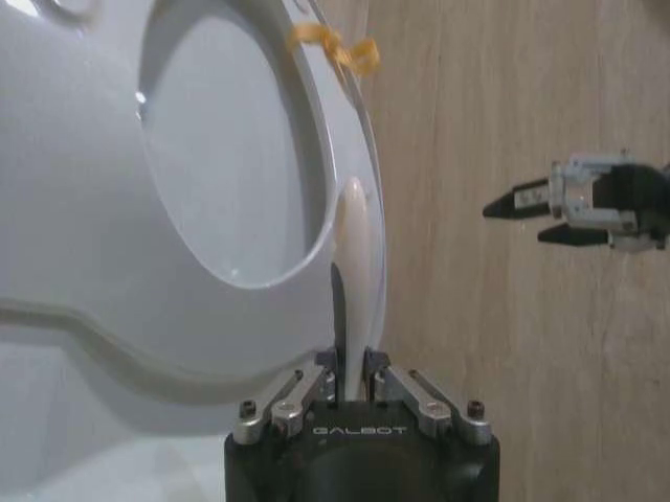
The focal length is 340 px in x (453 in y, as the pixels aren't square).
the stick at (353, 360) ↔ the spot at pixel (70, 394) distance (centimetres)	21
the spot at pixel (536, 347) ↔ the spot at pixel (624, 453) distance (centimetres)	14
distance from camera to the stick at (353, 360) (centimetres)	17
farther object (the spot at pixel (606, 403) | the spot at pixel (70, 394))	spot at pixel (606, 403)
